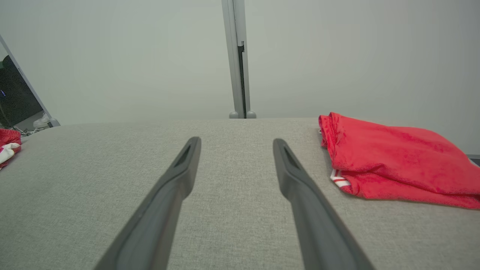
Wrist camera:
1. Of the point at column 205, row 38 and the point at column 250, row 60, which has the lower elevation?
the point at column 250, row 60
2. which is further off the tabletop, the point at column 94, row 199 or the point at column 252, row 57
the point at column 252, row 57
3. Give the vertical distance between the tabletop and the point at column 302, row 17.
approx. 0.179 m
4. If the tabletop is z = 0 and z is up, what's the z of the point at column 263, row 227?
approx. 0.000 m
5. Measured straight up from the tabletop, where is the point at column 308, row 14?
approx. 0.188 m
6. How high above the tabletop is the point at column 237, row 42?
approx. 0.124 m
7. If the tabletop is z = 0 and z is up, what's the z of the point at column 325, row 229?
approx. 0.144 m
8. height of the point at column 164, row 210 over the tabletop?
approx. 0.151 m
